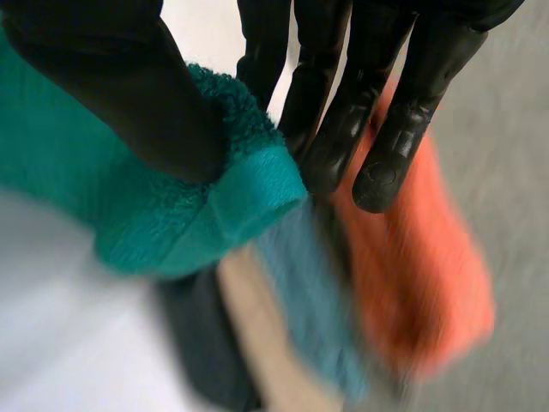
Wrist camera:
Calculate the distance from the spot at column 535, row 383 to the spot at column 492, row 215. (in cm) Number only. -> 35.6
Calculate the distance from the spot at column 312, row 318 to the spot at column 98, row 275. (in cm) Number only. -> 15.4
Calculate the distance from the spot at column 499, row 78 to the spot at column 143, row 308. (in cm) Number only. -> 60.1
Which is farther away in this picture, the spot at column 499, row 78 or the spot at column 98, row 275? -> spot at column 499, row 78
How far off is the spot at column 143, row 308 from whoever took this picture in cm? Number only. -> 22.7
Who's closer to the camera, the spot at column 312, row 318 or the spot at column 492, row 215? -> spot at column 312, row 318
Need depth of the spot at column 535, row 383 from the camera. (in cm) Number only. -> 65.2
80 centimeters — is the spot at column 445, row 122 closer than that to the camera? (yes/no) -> Yes
